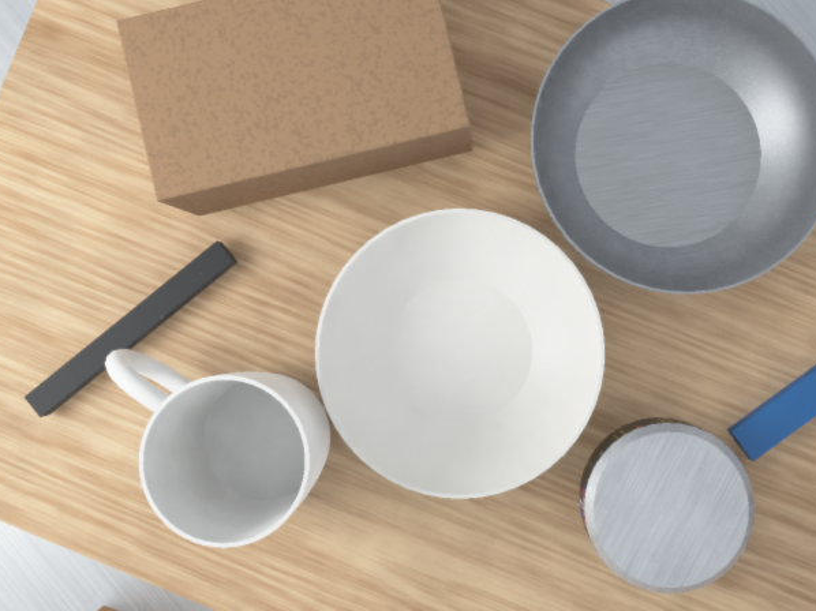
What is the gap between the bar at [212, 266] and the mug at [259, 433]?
Approx. 20 millimetres

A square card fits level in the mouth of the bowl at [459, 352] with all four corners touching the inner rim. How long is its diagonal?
Approx. 140 millimetres

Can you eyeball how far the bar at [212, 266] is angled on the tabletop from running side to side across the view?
Approx. 39 deg

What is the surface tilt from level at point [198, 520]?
Approx. 89 deg

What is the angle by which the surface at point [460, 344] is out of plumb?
Approx. 90 deg

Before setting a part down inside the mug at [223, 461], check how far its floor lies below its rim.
Approx. 83 millimetres

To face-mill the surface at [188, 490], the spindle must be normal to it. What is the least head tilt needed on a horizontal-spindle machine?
Approx. 3 deg

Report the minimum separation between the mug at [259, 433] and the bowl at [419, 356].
Approx. 6 millimetres

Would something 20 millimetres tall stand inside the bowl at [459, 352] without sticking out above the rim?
Yes

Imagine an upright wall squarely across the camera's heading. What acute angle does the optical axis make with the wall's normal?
Approx. 86 deg

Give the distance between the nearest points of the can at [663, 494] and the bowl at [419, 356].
Approx. 18 millimetres

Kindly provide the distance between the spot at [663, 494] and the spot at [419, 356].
Approx. 144 millimetres

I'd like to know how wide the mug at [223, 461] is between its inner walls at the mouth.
Approx. 73 millimetres

